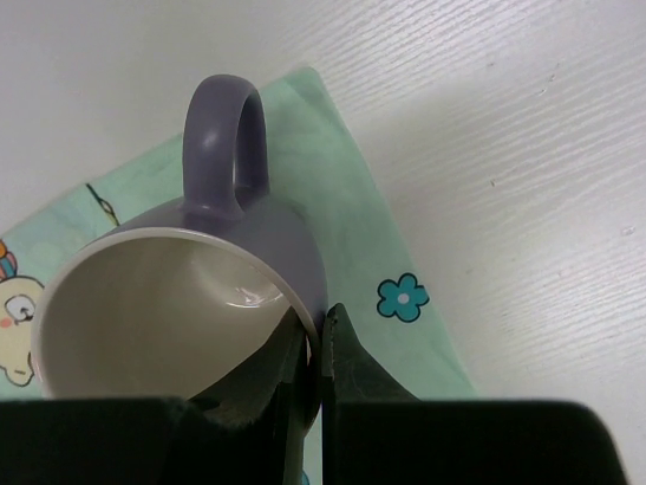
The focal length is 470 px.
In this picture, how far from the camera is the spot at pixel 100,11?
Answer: 8.3 inches.
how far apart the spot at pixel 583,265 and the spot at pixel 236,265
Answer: 6.0 inches.
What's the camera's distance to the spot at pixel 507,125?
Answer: 7.7 inches.
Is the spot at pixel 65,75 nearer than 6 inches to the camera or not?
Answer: Nope.
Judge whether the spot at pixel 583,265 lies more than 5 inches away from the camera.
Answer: Yep.
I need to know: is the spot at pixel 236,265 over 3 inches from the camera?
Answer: Yep.
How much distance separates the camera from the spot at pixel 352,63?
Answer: 7.8 inches.
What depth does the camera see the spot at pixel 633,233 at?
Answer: 7.8 inches.
